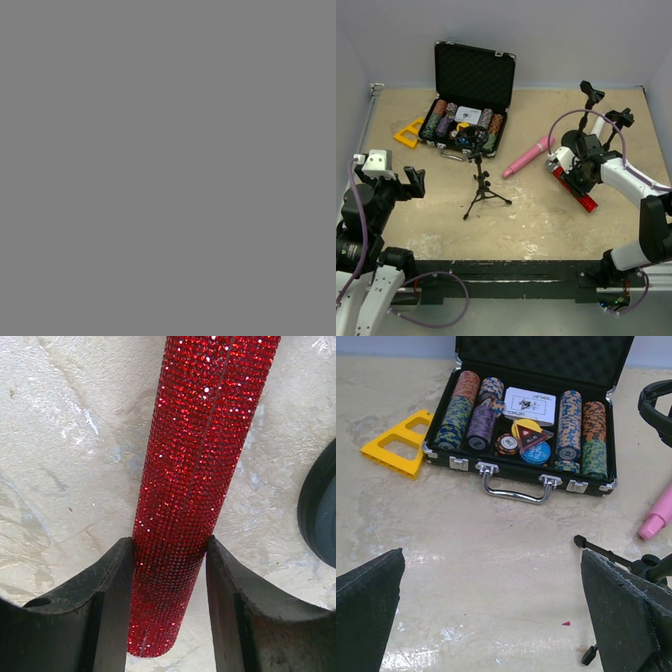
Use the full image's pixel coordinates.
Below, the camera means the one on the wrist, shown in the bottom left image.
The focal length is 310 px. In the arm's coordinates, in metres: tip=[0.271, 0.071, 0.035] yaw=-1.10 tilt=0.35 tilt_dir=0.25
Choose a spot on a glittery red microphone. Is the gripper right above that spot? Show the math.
Glittery red microphone: pixel (199, 441)
Where the gripper would land: (169, 561)
Offset right in the image: about 0.010 m
Offset up in the image: about 0.062 m
Image right, in the arm's axes = (cos(yaw), sin(yaw)) = (cos(-1.10), sin(-1.10)) = (0.454, -0.891)
Image up, in the arm's axes = (-sin(yaw), cos(yaw)) = (0.891, 0.454)
Move = offset right * image right + offset up * image up = 0.010 * (0.454, -0.891) + 0.062 * (0.891, 0.454) = (0.060, 0.019) m
Goal = tip + move = (0.271, 0.071) + (0.060, 0.019) = (0.331, 0.090) m
Distance to move = sqrt(0.060^2 + 0.019^2) = 0.063 m
Lined up (within 0.02 m)? 0.063 >= 0.02, so no
